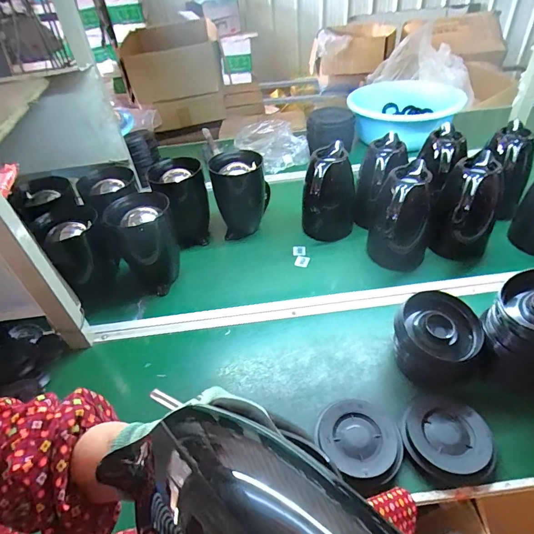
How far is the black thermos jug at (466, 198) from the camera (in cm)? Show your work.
Edge pixels: (482, 149), (460, 261)
Real size ≈ 24.4 cm
Apparent size = sqrt((482 - 460)^2 + (261 - 149)^2) = 114 px
Focal length ≈ 360 px
Depth = focal length * real size / apparent size = 360 * 24.4 / 114 = 77.1 cm
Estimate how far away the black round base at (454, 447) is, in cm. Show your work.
Edge pixels: (403, 441), (494, 441)
Real size ≈ 12.9 cm
Apparent size = 494 - 403 = 91 px
Depth = focal length * real size / apparent size = 360 * 12.9 / 91 = 51.0 cm
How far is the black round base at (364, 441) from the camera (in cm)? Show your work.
Edge pixels: (331, 404), (392, 480)
Real size ≈ 14.2 cm
Apparent size = sqrt((392 - 331)^2 + (480 - 404)^2) = 97 px
Depth = focal length * real size / apparent size = 360 * 14.2 / 97 = 52.7 cm
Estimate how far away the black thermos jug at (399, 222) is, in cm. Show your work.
Edge pixels: (417, 159), (401, 272)
Real size ≈ 24.5 cm
Apparent size = sqrt((417 - 401)^2 + (272 - 159)^2) = 114 px
Depth = focal length * real size / apparent size = 360 * 24.5 / 114 = 77.4 cm
